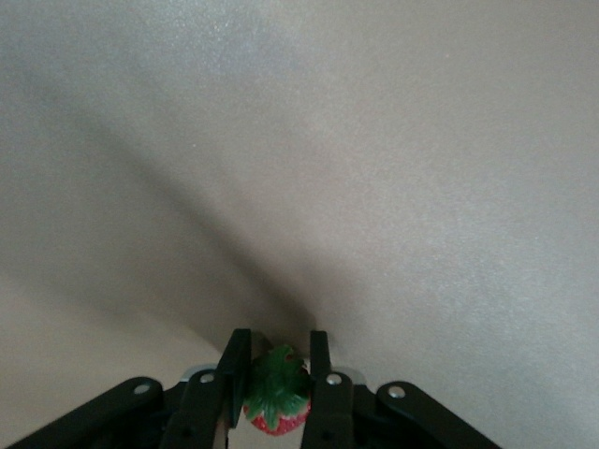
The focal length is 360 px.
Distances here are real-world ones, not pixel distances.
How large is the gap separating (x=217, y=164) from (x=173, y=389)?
0.085 m

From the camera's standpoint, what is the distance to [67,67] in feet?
0.466

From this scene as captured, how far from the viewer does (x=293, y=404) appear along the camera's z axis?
0.135 meters

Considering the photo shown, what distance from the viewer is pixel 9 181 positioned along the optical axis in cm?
15.0

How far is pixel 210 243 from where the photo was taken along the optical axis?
15.3 cm

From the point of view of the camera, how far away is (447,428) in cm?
9.4

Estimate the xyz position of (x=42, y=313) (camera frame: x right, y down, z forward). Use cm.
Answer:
(-11.6, 3.8, 16.1)

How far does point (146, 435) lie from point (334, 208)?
101 mm

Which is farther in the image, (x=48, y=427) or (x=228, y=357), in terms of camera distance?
(x=228, y=357)

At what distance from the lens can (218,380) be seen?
11.7 cm

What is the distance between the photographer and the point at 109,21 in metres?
0.139

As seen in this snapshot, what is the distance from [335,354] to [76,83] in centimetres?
15.5

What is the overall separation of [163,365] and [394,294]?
10.9 cm

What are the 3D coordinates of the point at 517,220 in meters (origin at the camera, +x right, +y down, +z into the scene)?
(0.089, -0.003, 0.149)

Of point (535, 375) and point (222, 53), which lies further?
point (535, 375)

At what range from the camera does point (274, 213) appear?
0.150 m

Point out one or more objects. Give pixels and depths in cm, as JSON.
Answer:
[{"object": "green cap", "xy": [277, 398], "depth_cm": 13.5}]
